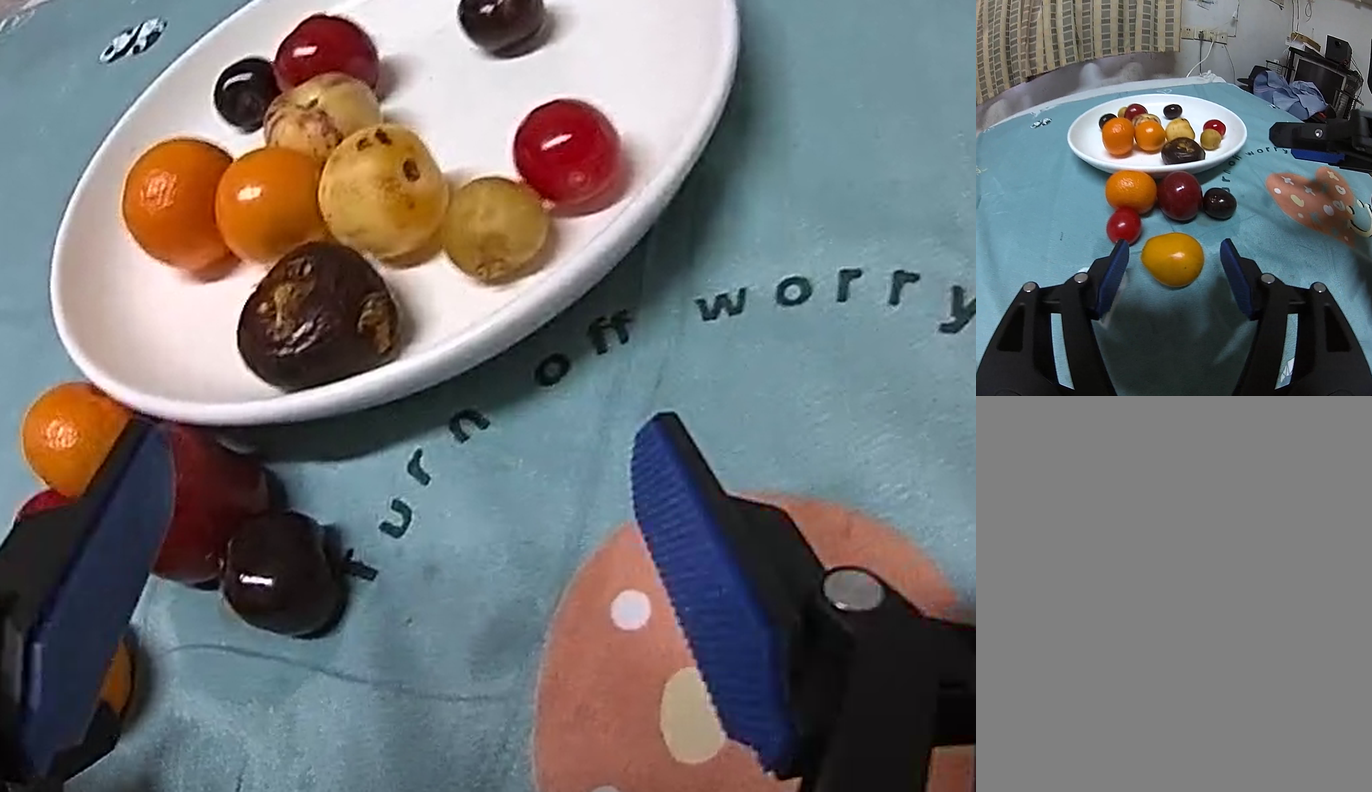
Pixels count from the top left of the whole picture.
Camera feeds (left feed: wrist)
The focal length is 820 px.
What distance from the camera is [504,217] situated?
0.208 m

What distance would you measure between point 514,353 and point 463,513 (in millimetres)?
47

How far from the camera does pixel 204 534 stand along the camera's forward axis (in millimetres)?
193

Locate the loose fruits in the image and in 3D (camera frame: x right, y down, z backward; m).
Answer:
(281, 573), at (-0.046, 0.041, -0.179)

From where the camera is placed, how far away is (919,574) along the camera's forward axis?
0.464 ft

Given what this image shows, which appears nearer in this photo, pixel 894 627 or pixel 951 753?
pixel 894 627

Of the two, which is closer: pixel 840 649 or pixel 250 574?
pixel 840 649

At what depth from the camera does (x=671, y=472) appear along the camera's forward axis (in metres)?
0.107

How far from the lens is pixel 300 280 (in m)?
0.215

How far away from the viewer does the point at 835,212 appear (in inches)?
7.58

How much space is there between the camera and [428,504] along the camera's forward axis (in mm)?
197

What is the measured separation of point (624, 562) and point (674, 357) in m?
0.053

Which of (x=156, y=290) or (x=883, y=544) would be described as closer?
(x=883, y=544)

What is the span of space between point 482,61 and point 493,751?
0.237 m

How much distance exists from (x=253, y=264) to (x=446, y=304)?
2.75 inches

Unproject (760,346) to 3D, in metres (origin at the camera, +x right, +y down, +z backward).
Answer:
(0.064, -0.010, -0.185)

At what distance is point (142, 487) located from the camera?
0.332 feet

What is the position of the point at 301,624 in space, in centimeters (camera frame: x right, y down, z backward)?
(-4.2, 5.5, -18.3)
